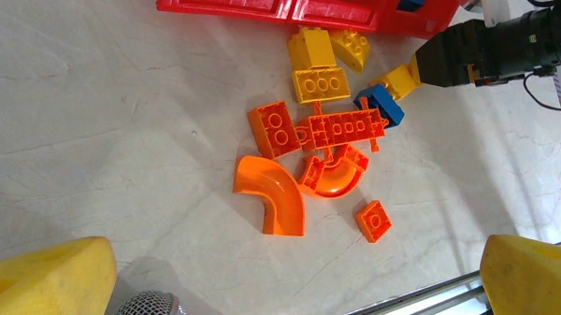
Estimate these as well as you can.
In this shot, the vertical image direction of the yellow brick at (310, 48) with respect to the blue brick at (379, 97) is up.
The sideways direction that takes the gripper away from the yellow brick at (310, 48) is left.
The correct sideways move for the gripper to avoid the blue brick at (379, 97) is to the left.
